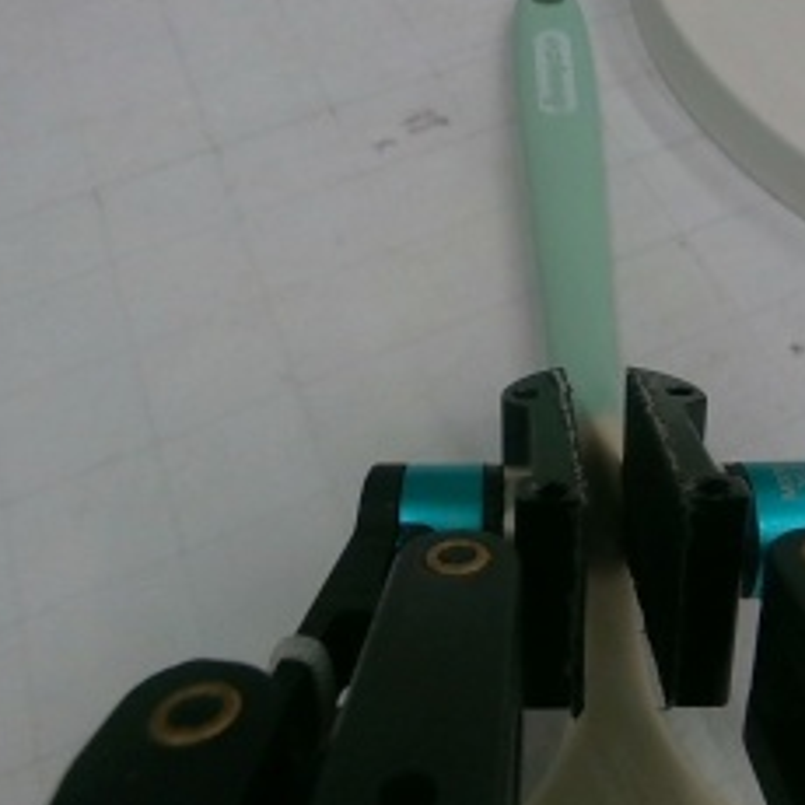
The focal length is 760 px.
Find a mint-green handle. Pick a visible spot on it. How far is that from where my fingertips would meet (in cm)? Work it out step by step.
Where the fingertips would meet: at (577, 453), depth ≈ 11.2 cm
Mint-green handle: at (565, 211), depth ≈ 13.3 cm
Ahead = object depth - fingertip depth = 13.3 - 11.2 = 2.1 cm
Right of the fingertips ≈ 0.0 cm
Down from the fingertips ≈ -4.1 cm
Straight-line distance = sqrt(ahead^2 + right^2 + down^2) = sqrt(2.1^2 + 0.0^2 + (-4.1)^2) = 4.6 cm
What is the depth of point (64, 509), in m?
0.116
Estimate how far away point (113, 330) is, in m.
0.131
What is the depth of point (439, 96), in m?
0.153
